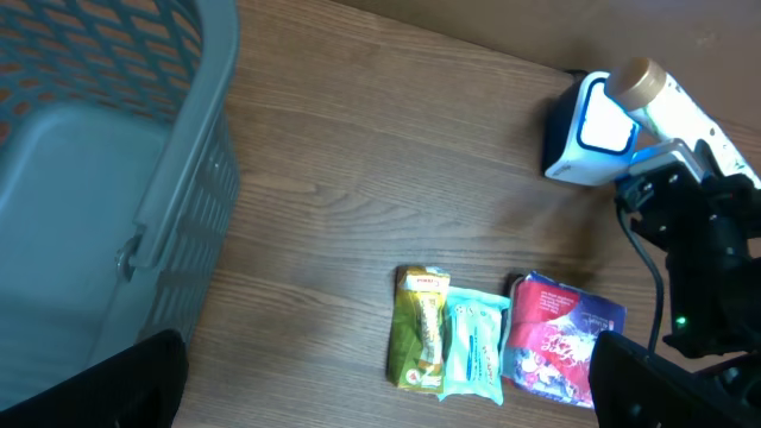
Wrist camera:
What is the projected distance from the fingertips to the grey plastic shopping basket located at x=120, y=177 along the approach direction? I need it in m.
Approx. 0.327 m

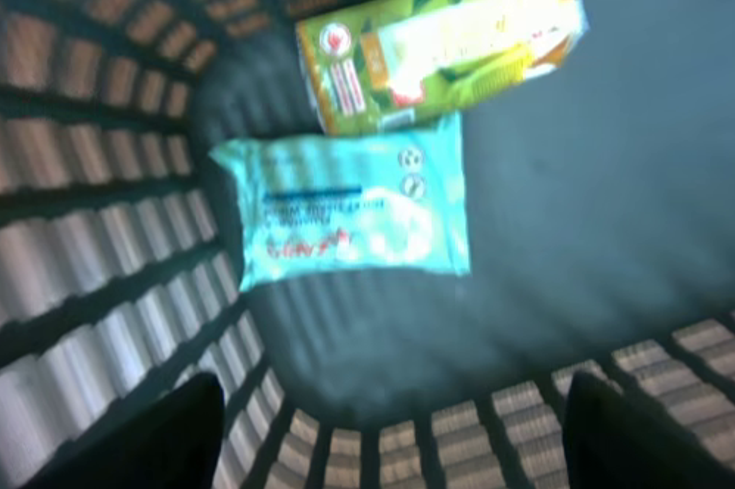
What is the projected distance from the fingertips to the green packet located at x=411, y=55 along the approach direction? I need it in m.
Approx. 0.164 m

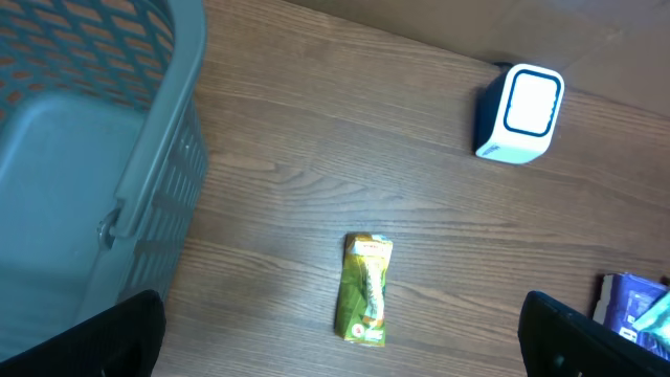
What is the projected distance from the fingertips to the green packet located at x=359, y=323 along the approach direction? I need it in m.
Approx. 0.230 m

